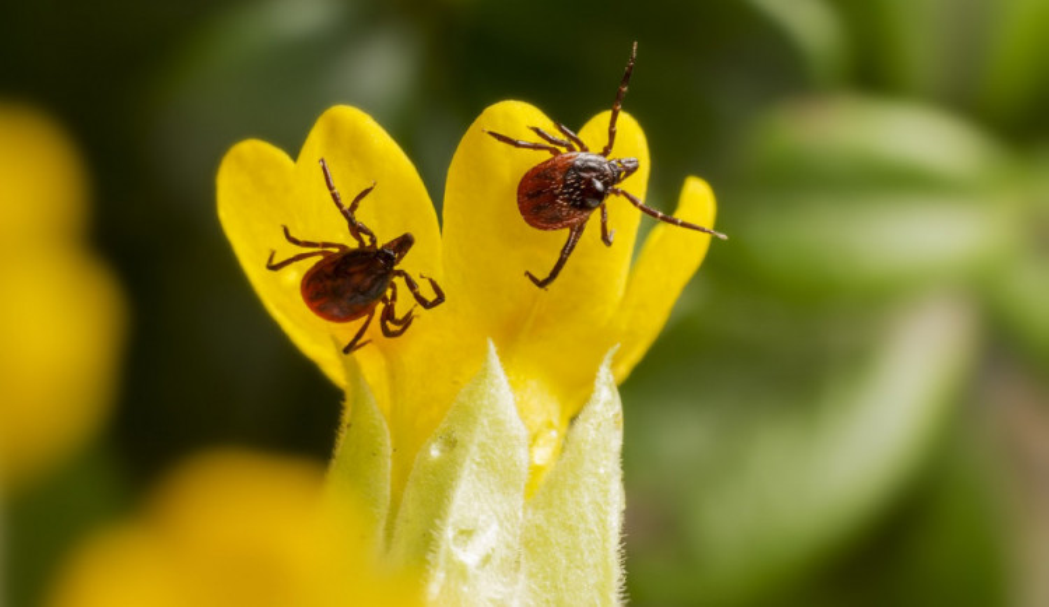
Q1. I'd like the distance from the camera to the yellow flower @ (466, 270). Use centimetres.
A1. Around 5.1 cm

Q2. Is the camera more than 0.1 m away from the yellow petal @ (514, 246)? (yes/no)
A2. No

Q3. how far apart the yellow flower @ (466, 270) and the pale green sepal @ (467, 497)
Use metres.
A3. Around 0.006 m

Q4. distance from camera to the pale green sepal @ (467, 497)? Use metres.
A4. Around 0.049 m

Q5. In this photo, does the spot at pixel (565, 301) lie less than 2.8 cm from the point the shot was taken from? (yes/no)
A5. No

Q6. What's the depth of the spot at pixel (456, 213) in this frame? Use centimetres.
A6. Around 5.1 cm

